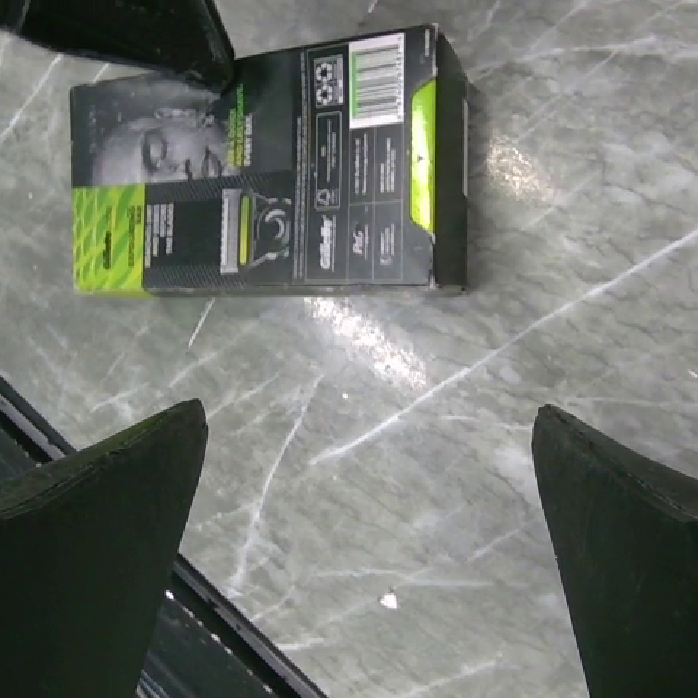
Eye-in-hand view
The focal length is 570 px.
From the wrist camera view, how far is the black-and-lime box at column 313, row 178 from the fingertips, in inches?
4.6 in
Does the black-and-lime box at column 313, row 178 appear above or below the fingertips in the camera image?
above
